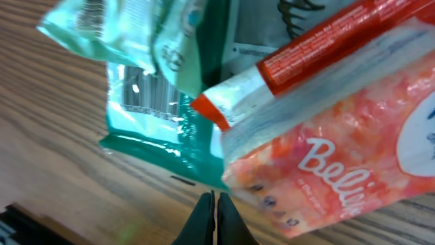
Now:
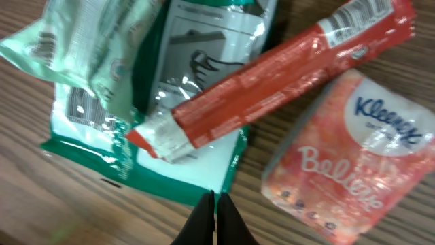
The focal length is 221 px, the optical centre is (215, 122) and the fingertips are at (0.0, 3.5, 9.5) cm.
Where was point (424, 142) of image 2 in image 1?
out of view
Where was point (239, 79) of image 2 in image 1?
[373, 6]
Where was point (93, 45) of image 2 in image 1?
out of view
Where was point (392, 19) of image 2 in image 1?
out of view
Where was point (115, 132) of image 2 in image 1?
[181, 119]
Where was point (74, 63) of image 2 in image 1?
[131, 22]
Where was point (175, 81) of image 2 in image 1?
[256, 38]
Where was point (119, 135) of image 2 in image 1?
[185, 122]
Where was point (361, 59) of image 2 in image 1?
out of view
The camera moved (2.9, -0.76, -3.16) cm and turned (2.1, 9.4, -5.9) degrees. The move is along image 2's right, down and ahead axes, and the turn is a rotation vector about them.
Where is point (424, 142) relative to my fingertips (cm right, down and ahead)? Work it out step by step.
Same point in image 1: out of view, so can't triangulate
Depth by eye ~ 8.9 cm
Right of the camera = (x - centre x) * depth / focal length = (424 - 215) * 8.9 / 221 = 8.4 cm
Down from the camera = (y - centre y) * depth / focal length = (142 - 122) * 8.9 / 221 = 0.8 cm
From the fingertips = (right, down, depth) - fingertips = (8.4, 0.8, 8.9) - (0.0, 3.5, 9.5) = (8.4, -2.7, -0.6) cm
Between the fingers? no
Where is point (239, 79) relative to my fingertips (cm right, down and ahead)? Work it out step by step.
Same point in image 1: (373, 6)
Lens distortion: small
Corrected for the turn = (373, 6) rotated by (-2.1, -9.4, 5.9) degrees = (331, 40)
Parallax in x = 331 - 239 = 92 px
Pixels from centre = 331 - 215 = 116 px
Depth = (focal length * move right - pixels from centre * move ahead) / parallax = (221 * 2.9 - 116 * (-3.16)) / 92 = (640.9 - (-366.56)) / 92 = 1007.46 / 92 = 11.0 cm
Right of the camera = (x - centre x) * depth / focal length = (239 - 215) * 11.0 / 221 = 1.2 cm
Down from the camera = (y - centre y) * depth / focal length = (79 - 122) * 11.0 / 221 = -2.1 cm
From the fingertips = (right, down, depth) - fingertips = (1.2, -2.1, 11.0) - (0.0, 3.5, 9.5) = (1.2, -5.6, 1.5) cm
Between the fingers? no
